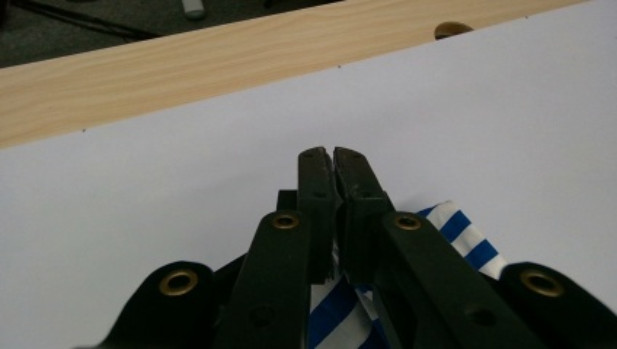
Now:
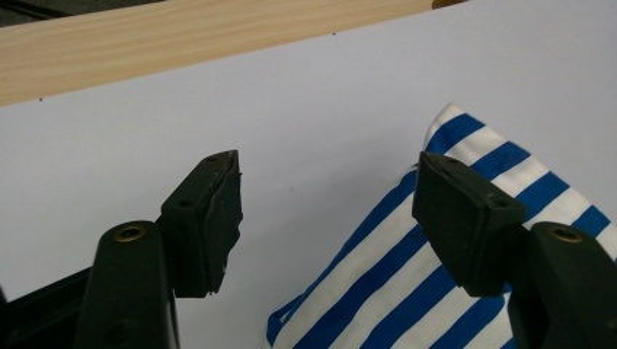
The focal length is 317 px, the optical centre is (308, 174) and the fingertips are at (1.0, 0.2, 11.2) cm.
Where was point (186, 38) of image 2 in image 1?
[207, 68]
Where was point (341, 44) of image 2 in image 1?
[346, 77]
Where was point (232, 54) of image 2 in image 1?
[247, 83]
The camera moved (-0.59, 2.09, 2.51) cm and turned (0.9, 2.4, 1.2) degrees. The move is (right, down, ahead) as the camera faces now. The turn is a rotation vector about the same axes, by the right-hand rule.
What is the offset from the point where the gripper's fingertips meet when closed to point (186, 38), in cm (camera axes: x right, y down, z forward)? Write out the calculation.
Match in image 1: (207, 68)
Lens distortion: small
Corrected for the turn = (207, 68) rotated by (-0.9, -2.4, -1.2) degrees = (191, 74)
Parallax in y = 74 - 38 = 36 px
Pixels from centre = 74 - 174 = -100 px
Depth = (focal length * move down - pixels from centre * move ahead) / parallax = (317 * 2.09 - (-100) * 2.51) / 36 = (662.53 - (-251)) / 36 = 913.53 / 36 = 25.4 cm
Right of the camera = (x - centre x) * depth / focal length = (186 - 308) * 25.4 / 317 = -9.8 cm
Down from the camera = (y - centre y) * depth / focal length = (38 - 174) * 25.4 / 317 = -10.9 cm
From the fingertips = (right, down, depth) - fingertips = (-9.8, -10.9, 25.4) - (1.0, 0.2, 11.2) = (-10.8, -11.1, 14.2) cm
Would closing now pinch that exact spot? no
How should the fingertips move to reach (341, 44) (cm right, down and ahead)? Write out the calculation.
Match in image 1: (346, 77)
Lens distortion: small
Corrected for the turn = (346, 77) rotated by (-0.9, -2.4, -1.2) degrees = (330, 82)
Parallax in y = 82 - 44 = 38 px
Pixels from centre = 82 - 174 = -92 px
Depth = (focal length * move down - pixels from centre * move ahead) / parallax = (317 * 2.09 - (-92) * 2.51) / 38 = (662.53 - (-230.92)) / 38 = 893.45 / 38 = 23.5 cm
Right of the camera = (x - centre x) * depth / focal length = (341 - 308) * 23.5 / 317 = 2.4 cm
Down from the camera = (y - centre y) * depth / focal length = (44 - 174) * 23.5 / 317 = -9.6 cm
From the fingertips = (right, down, depth) - fingertips = (2.4, -9.6, 23.5) - (1.0, 0.2, 11.2) = (1.4, -9.8, 12.3) cm
Would closing now pinch that exact spot? no
